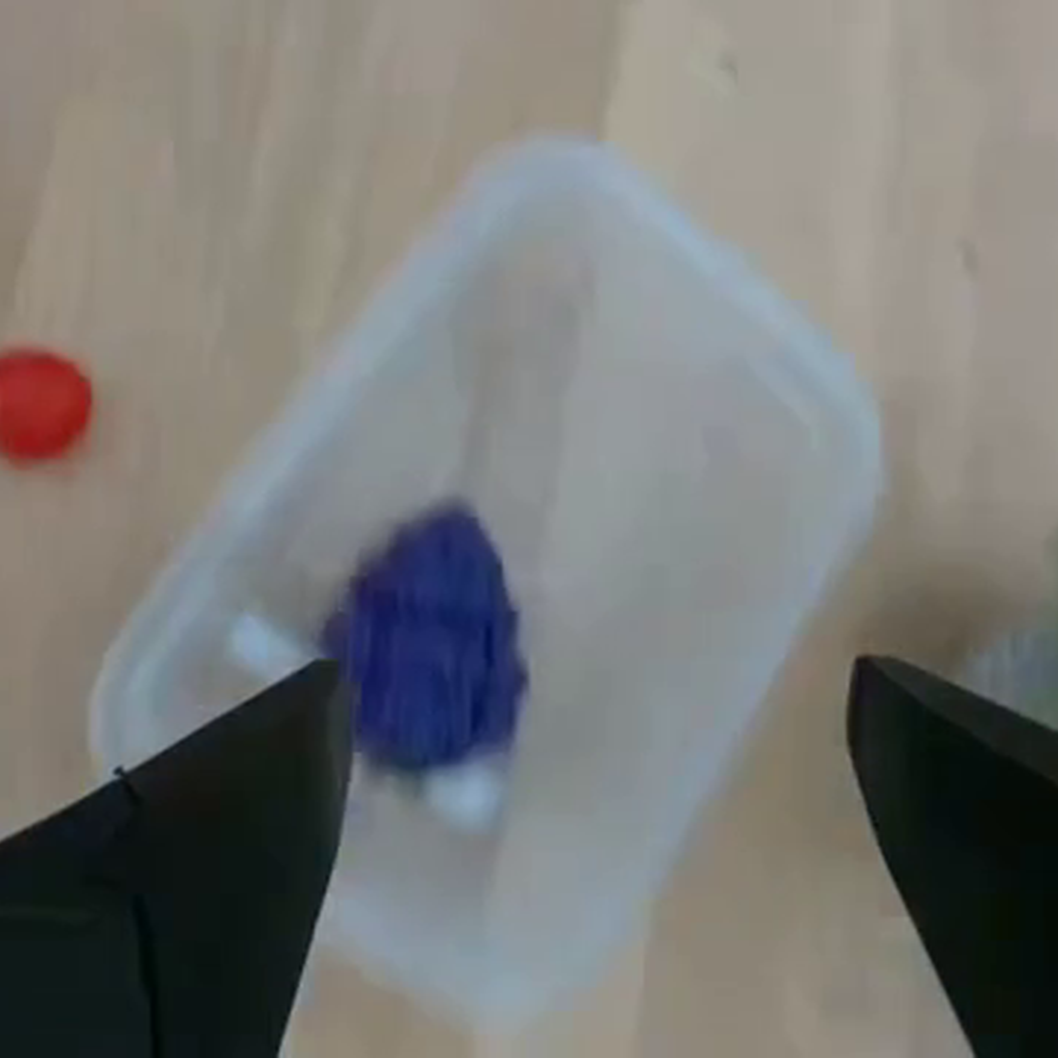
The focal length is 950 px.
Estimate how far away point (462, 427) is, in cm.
25.5
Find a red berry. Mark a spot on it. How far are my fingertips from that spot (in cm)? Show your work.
Where the fingertips would meet: pixel (599, 696), depth ≈ 10.9 cm
Red berry: pixel (27, 383), depth ≈ 20.5 cm
Forward = object depth − fingertip depth = 20.5 − 10.9 = 9.6 cm
Right of the fingertips ≈ -11.5 cm
Down from the fingertips ≈ -5.1 cm
Straight-line distance = √(forward² + right² + down²) = √(9.6² + (-11.5)² + (-5.1)²) = 15.8 cm
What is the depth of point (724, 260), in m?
0.284
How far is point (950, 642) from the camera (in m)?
0.302
